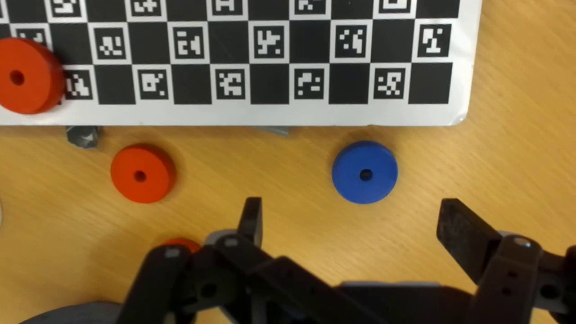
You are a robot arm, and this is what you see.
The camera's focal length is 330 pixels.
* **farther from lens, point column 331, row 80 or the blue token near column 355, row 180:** The blue token near column 355, row 180
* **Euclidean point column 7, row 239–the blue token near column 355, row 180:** 9.3 inches
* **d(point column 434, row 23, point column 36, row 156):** 9.4 inches
